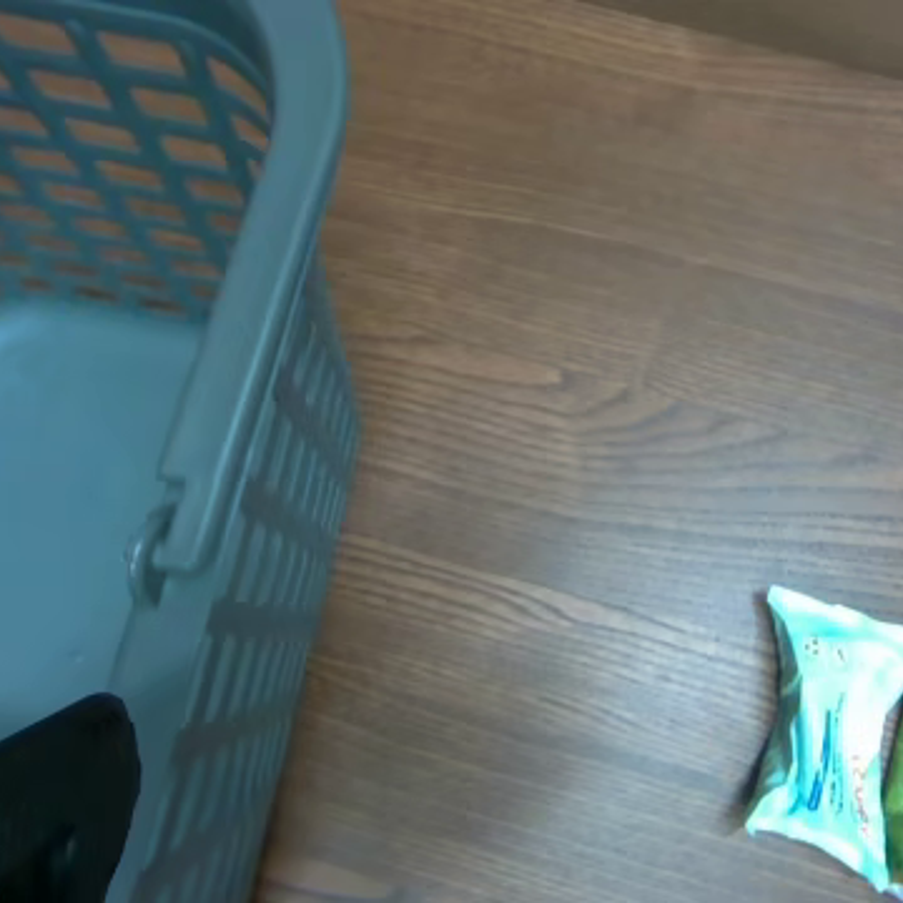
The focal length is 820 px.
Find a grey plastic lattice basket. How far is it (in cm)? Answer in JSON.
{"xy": [53, 417], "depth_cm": 45.4}
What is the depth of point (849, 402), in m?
0.475
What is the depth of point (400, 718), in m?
0.428
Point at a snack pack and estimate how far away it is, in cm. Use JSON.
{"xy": [856, 655], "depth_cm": 41.5}
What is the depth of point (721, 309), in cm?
48.8
